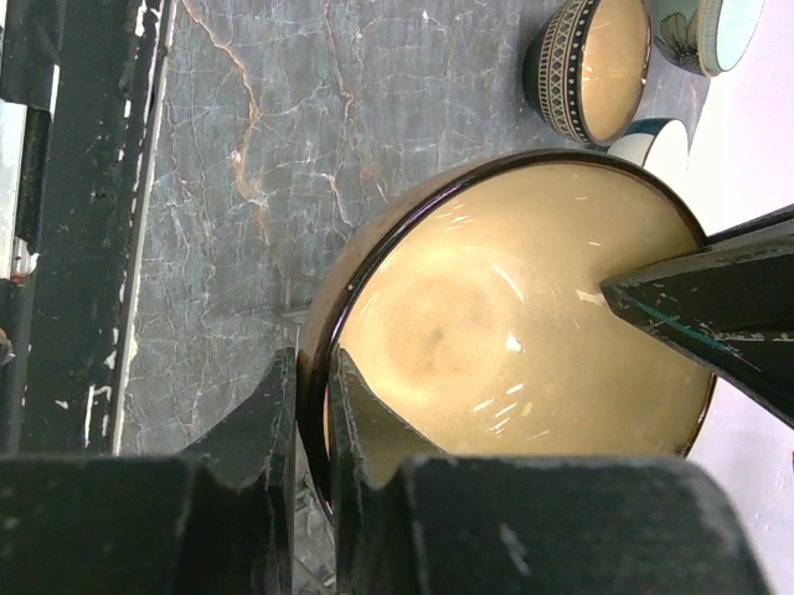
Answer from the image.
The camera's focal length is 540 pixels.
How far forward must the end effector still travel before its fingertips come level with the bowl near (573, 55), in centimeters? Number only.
26.6

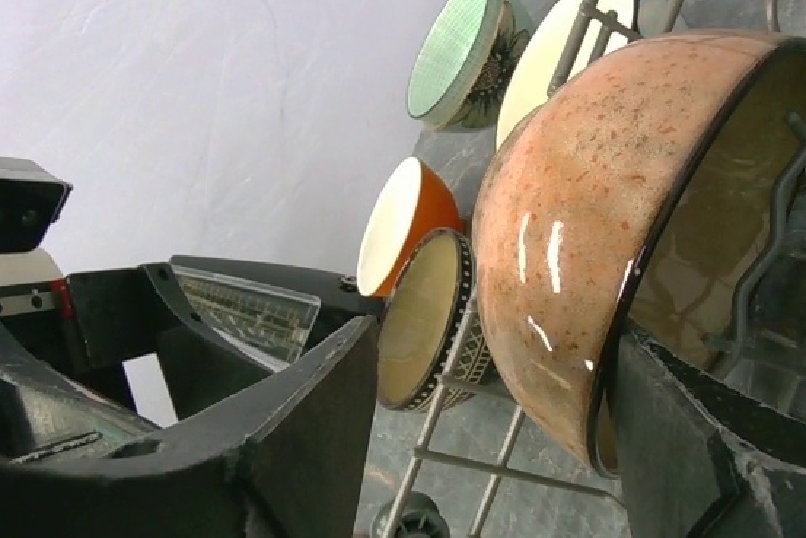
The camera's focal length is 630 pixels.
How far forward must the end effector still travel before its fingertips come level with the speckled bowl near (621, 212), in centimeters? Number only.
0.5

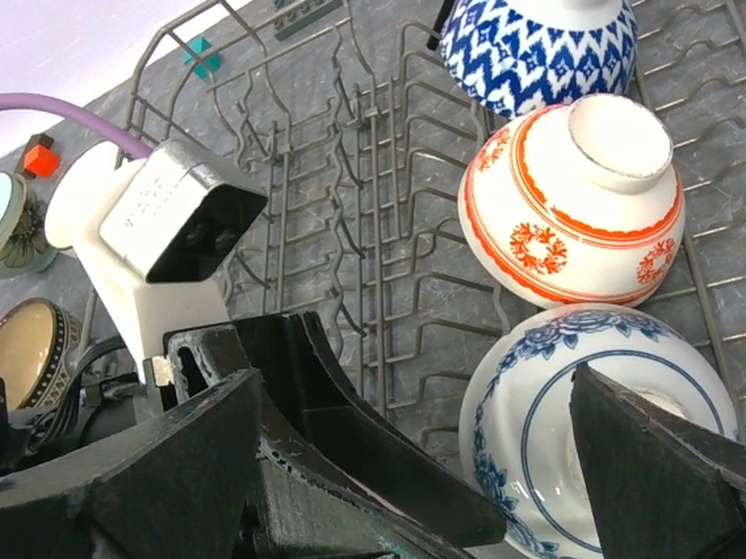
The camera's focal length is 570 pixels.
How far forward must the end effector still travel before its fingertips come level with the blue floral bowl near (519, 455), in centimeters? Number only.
1.0

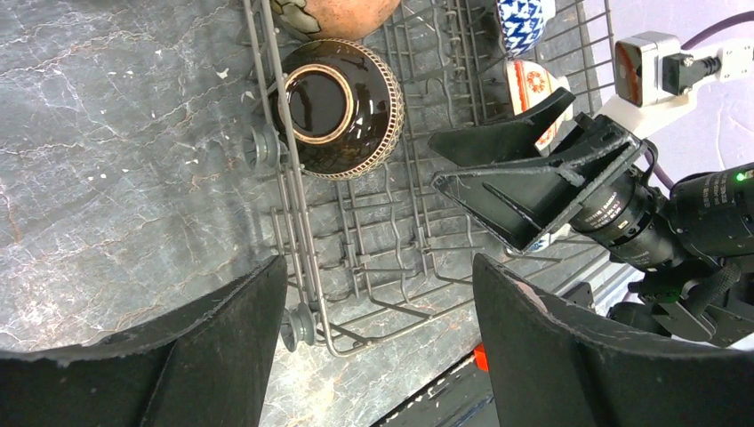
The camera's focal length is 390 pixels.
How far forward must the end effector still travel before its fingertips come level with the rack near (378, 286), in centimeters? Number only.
10.8

